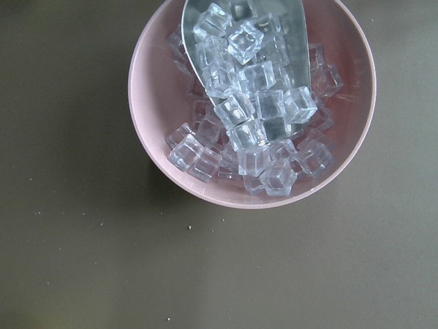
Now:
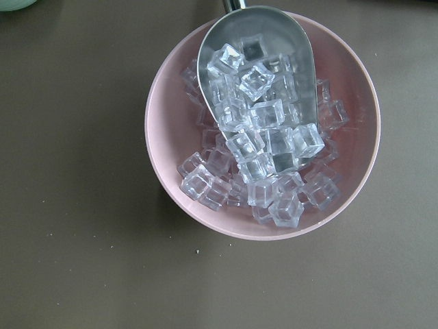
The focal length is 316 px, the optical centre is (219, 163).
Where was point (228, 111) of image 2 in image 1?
[216, 75]
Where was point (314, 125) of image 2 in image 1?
[306, 88]
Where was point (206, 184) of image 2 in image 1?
[195, 154]
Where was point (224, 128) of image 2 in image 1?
[212, 93]
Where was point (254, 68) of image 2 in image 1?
[242, 29]
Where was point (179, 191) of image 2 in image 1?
[168, 162]
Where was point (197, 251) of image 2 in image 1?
[189, 227]
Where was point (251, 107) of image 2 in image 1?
[240, 70]
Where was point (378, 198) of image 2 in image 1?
[375, 169]
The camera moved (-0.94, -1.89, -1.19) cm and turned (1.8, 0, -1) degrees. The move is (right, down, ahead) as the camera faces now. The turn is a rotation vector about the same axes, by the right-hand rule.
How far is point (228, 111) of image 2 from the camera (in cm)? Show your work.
In image 1: (216, 75)
Lens distortion: small
Corrected for the turn = (216, 75) rotated by (-1.8, 0, 1) degrees = (217, 86)
Parallax in y = 86 - 111 = -25 px
Pixels from centre = 86 - 163 = -77 px
Depth = (focal length * move down - pixels from centre * move ahead) / parallax = (316 * (-1.89) - (-77) * (-1.19)) / (-25) = (-597.24 - 91.63) / (-25) = -688.87 / (-25) = 27.6 cm
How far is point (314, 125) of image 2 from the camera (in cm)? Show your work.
In image 1: (306, 88)
Lens distortion: small
Corrected for the turn = (306, 88) rotated by (-1.8, 0, 1) degrees = (307, 100)
Parallax in y = 100 - 125 = -25 px
Pixels from centre = 100 - 163 = -63 px
Depth = (focal length * move down - pixels from centre * move ahead) / parallax = (316 * (-1.89) - (-63) * (-1.19)) / (-25) = (-597.24 - 74.97) / (-25) = -672.21 / (-25) = 26.9 cm
